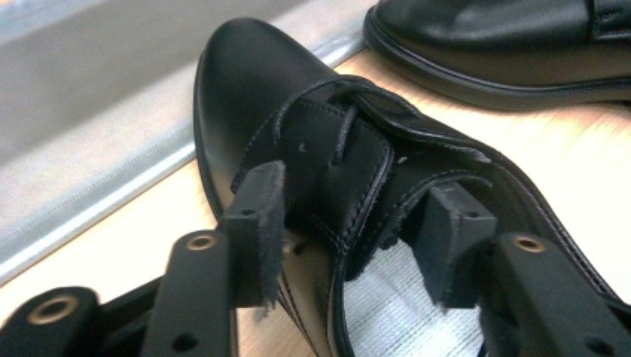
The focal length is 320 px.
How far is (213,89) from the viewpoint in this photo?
0.179 meters

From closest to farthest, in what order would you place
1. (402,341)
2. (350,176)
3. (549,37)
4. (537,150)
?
(350,176) < (402,341) < (549,37) < (537,150)

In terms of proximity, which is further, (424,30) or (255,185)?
(424,30)

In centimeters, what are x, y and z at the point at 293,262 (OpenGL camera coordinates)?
(-0.6, -2.4, -9.3)

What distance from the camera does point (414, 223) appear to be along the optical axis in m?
0.091

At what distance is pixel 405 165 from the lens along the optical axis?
8.5cm

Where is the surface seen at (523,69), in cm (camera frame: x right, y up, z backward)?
(13.0, 6.9, -20.0)

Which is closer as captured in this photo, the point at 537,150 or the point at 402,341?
the point at 402,341

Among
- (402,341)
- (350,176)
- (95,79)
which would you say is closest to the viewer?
(350,176)

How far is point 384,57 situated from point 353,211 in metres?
0.182

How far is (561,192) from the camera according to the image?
19.6 cm

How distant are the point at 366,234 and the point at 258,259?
0.027m

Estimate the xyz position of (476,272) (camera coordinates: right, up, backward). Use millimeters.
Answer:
(38, -22, -76)

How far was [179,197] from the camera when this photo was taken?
0.675ft

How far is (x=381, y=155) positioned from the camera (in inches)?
3.25

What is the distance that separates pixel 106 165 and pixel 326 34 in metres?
0.197

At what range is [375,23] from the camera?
0.230 metres

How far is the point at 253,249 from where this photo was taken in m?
0.074

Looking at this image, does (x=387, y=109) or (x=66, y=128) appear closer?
(x=387, y=109)

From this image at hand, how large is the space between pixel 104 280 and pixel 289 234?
0.490ft

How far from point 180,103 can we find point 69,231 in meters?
0.112

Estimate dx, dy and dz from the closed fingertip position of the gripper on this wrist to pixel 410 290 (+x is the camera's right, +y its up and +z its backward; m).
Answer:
(0.039, -0.050, -0.052)

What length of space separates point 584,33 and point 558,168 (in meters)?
0.079

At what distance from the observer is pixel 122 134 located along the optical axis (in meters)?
0.231

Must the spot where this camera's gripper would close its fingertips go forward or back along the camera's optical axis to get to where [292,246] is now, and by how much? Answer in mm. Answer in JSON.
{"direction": "back", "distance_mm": 20}

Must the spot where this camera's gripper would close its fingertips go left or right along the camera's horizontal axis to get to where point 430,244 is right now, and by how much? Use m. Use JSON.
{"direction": "right", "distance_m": 0.020}

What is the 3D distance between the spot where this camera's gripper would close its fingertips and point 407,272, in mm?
80
